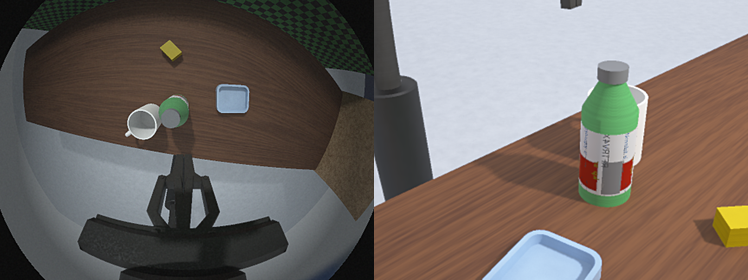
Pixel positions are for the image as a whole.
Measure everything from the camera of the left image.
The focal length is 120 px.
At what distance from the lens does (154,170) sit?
3.926ft

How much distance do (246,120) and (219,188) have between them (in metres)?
1.158

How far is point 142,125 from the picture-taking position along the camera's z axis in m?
0.327

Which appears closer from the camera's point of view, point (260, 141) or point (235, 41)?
point (235, 41)

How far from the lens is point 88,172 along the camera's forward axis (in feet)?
4.106

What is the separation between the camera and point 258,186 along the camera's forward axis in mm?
1319

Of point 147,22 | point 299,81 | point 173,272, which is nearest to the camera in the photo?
point 173,272

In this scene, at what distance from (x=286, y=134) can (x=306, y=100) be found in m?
0.167

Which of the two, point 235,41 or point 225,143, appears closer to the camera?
point 235,41

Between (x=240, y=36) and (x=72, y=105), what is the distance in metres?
0.600

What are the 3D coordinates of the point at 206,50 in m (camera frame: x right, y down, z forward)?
(0.050, -0.231, 0.260)

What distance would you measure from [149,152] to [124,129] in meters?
0.784

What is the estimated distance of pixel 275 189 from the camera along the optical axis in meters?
1.383

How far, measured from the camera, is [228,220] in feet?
5.450

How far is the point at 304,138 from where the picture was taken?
36.1 centimetres

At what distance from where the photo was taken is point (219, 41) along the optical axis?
0.808ft

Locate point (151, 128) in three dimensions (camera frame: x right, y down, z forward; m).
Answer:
(-0.099, -0.031, 0.334)
